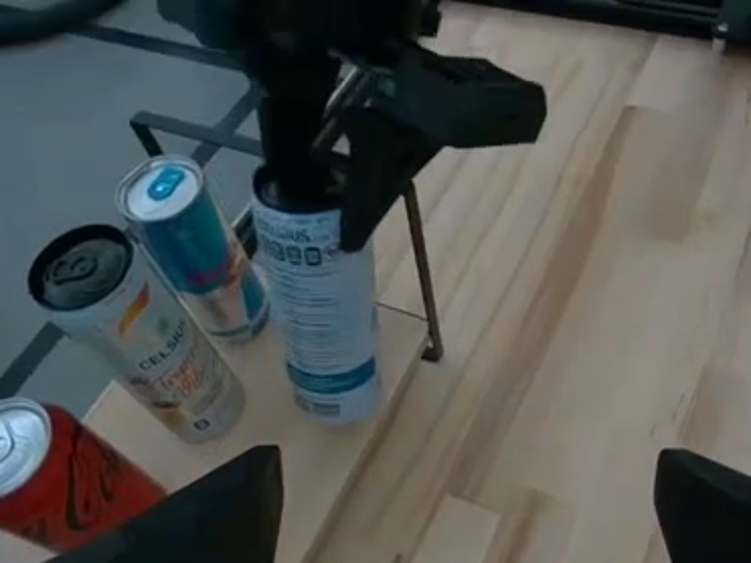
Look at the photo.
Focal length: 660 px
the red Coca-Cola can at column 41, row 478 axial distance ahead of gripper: 18cm
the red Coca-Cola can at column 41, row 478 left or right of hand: Left
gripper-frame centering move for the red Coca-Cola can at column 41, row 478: Left 20cm / down 10cm
